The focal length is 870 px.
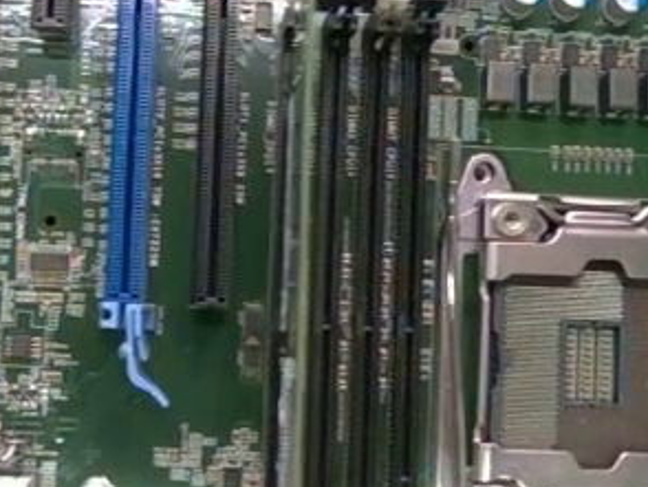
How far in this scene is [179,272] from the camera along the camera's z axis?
21.3 cm

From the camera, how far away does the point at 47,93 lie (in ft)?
0.70

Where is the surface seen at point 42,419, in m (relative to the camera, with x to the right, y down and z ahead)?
(-0.068, 0.043, 0.205)

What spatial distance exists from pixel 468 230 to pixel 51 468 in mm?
118

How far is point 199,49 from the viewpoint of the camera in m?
0.22

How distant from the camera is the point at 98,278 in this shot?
0.691ft

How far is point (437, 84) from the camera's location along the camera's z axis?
0.23m

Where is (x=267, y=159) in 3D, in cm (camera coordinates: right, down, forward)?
(-1.4, -2.1, 21.9)

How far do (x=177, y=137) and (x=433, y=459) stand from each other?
0.336 ft

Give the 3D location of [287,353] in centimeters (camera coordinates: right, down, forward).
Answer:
(-0.9, 2.7, 21.3)

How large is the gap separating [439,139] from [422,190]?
0.047ft

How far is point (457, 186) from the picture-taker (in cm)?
22.3

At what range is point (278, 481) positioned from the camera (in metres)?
0.21

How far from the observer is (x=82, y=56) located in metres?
0.22

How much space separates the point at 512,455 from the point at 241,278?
80 mm

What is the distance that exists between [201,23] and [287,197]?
49mm

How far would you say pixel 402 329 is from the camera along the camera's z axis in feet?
0.71

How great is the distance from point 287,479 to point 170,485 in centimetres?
2.9
